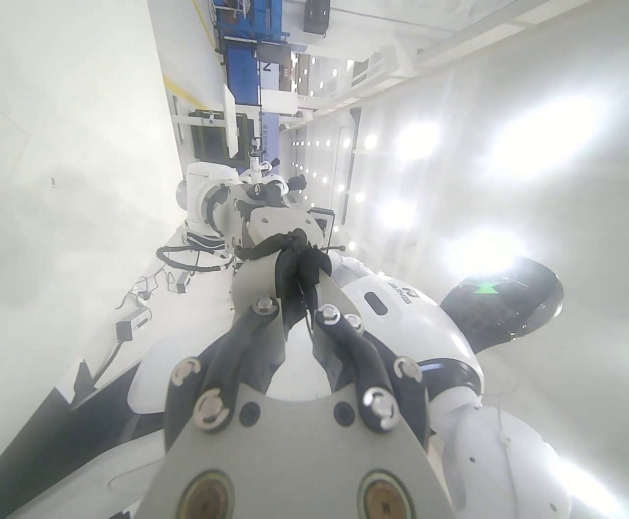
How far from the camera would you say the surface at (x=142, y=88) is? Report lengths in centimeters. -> 50cm
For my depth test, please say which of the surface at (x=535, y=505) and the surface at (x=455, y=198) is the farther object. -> the surface at (x=455, y=198)
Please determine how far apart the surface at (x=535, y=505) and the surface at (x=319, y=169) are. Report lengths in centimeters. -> 770cm
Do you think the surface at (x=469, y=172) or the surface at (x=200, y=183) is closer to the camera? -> the surface at (x=200, y=183)
